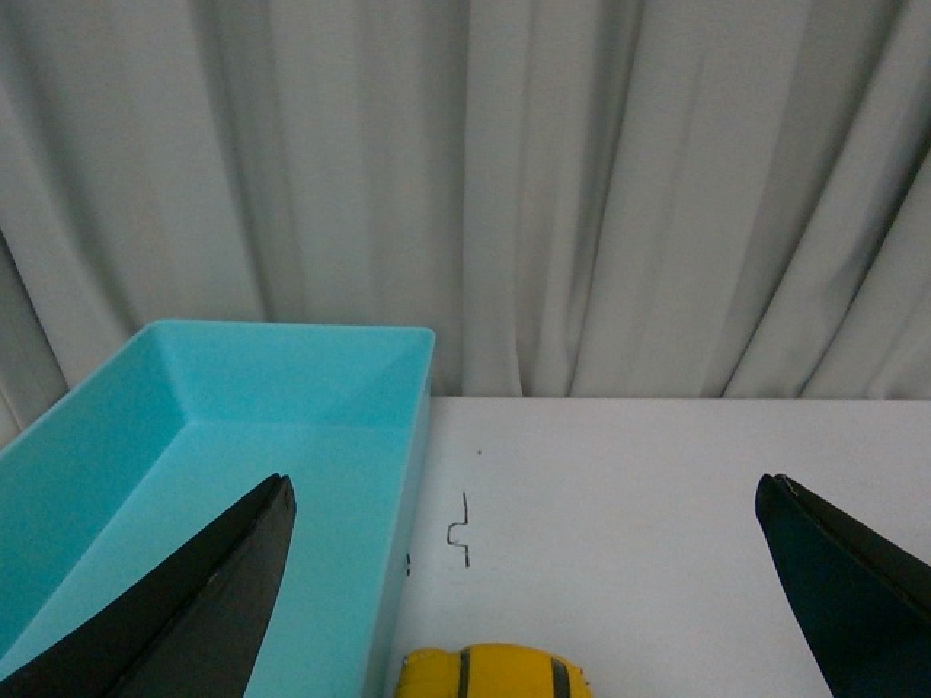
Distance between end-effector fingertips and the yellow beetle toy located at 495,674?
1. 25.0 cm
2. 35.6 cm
1.
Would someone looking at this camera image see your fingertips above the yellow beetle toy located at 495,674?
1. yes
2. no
1.
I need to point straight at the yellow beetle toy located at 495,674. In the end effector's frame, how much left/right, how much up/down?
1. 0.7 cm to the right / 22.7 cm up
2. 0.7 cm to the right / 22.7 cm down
2.
